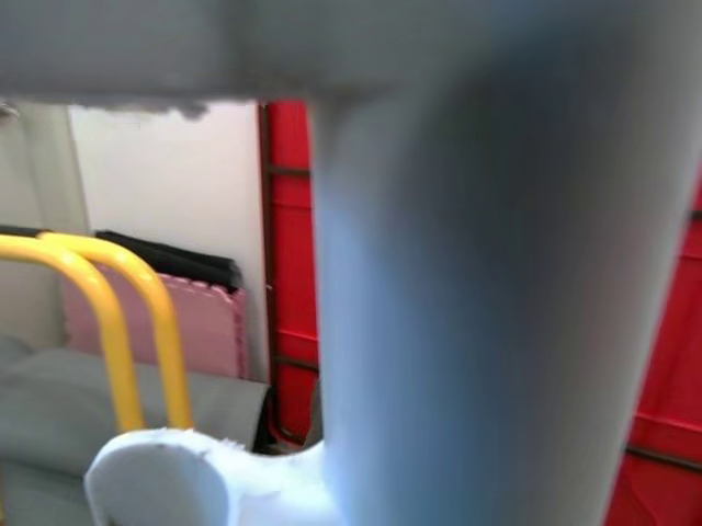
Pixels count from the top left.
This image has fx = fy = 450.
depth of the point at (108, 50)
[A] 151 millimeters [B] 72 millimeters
[B]
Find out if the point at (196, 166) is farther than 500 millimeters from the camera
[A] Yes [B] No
[A]
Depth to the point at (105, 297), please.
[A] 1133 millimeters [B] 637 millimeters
[B]
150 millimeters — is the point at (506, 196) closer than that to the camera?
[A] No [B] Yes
[B]
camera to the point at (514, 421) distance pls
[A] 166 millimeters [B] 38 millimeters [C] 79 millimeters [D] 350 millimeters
[C]
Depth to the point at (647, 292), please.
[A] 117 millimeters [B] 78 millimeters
[B]
